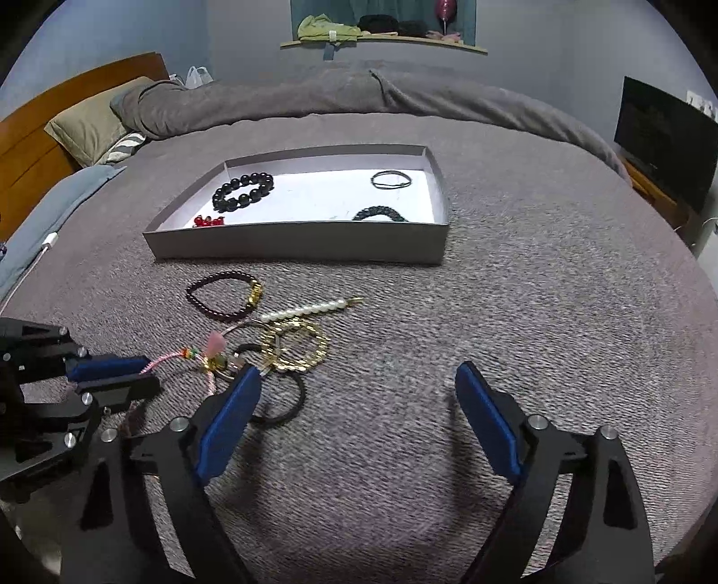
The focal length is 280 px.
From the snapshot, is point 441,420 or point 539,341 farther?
point 539,341

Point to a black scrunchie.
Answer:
[379,214]

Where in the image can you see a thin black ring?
(391,180)

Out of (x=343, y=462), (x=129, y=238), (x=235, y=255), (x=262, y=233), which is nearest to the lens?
(x=343, y=462)

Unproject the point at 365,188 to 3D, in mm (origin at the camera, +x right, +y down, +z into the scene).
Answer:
(11, -121, 298)

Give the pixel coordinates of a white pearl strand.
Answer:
[305, 310]

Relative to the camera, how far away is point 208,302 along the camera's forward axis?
19.5 cm

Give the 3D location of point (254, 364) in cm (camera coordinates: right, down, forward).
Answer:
(-6.0, 4.1, 15.4)

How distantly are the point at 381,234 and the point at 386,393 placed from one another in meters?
0.109

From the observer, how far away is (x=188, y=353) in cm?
13.8

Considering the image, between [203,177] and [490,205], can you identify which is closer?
[490,205]

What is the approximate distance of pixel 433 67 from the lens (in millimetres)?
927

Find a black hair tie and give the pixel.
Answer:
[287,400]

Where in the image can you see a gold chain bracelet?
(299, 346)

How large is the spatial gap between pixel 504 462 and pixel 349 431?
0.079 m

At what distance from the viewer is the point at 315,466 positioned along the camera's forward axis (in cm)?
11.2

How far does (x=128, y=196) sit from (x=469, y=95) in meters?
0.857

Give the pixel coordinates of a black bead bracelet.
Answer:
(242, 191)

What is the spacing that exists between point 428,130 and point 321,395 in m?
0.550

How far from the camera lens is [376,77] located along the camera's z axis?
0.593 meters

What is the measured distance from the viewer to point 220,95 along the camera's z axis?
0.711m

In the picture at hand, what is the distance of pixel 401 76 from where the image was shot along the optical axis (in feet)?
1.912

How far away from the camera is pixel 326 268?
21.0 cm
